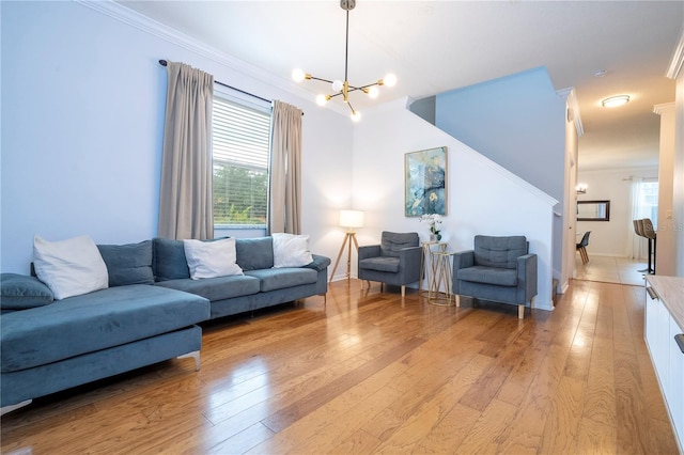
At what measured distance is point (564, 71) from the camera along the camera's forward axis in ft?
13.3

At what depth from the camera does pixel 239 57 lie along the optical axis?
390 centimetres

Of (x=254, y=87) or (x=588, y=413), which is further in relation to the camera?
(x=254, y=87)

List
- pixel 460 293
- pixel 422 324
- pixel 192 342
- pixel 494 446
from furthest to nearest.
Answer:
pixel 460 293 → pixel 422 324 → pixel 192 342 → pixel 494 446

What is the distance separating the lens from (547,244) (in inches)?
149

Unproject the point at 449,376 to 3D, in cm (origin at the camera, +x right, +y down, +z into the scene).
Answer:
(72, 100, 212)

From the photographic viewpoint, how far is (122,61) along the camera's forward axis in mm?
3057

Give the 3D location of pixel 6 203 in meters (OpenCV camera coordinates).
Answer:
(-2.62, -0.19, 2.46)

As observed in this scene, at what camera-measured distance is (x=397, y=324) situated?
320 cm

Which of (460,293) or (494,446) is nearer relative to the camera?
(494,446)

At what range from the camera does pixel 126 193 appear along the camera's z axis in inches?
122

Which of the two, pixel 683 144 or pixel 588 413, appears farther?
pixel 683 144

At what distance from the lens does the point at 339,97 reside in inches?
207

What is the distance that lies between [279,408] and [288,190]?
3197 mm

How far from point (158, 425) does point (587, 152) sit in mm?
10214

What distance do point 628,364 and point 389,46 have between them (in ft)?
12.1

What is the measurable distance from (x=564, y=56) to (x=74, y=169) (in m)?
5.31

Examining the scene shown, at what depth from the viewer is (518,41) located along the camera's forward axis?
3.48m

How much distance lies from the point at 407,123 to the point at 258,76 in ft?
7.83

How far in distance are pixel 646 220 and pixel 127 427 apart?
8410 millimetres

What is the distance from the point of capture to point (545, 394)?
1.90 metres

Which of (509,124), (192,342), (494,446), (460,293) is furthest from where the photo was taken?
(509,124)

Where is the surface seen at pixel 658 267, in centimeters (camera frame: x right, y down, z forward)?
(522, 66, 519)
